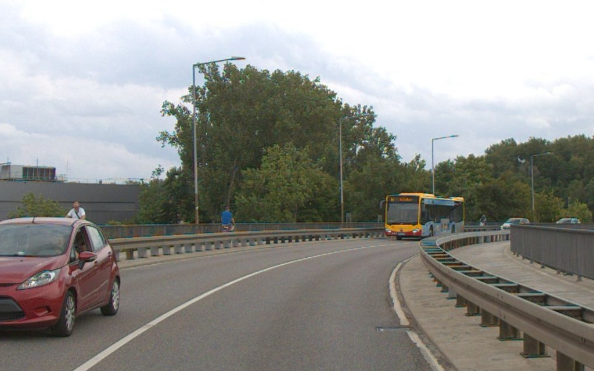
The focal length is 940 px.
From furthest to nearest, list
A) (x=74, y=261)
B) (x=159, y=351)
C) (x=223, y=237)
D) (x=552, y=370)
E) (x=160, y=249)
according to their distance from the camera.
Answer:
(x=223, y=237) > (x=160, y=249) > (x=74, y=261) > (x=159, y=351) > (x=552, y=370)

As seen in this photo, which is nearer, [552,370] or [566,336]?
[566,336]

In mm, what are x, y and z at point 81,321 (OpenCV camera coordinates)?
(-2809, 1698, 12138)

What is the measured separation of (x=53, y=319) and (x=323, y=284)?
9221 millimetres

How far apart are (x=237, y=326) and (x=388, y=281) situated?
902 cm

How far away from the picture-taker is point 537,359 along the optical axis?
918cm

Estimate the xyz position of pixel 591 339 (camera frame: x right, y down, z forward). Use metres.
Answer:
(2.19, 1.10, 6.99)

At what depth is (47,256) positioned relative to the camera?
1224 cm

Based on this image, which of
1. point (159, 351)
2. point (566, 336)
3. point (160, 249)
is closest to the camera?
point (566, 336)

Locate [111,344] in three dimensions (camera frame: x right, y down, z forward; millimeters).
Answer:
(-2127, 1742, 10694)

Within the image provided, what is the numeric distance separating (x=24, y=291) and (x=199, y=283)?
8872mm

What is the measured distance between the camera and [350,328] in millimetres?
12811

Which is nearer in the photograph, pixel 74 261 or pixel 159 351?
pixel 159 351

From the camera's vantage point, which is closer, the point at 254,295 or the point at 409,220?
the point at 254,295

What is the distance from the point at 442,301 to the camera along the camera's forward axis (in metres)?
15.6

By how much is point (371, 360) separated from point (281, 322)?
341 cm

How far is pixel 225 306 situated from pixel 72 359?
5.68 m

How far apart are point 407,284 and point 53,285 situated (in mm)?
9597

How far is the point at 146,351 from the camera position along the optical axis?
1018 centimetres

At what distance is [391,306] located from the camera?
619 inches

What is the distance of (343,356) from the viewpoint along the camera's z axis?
397 inches

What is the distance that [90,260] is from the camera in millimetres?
12499

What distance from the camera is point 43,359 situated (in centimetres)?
954
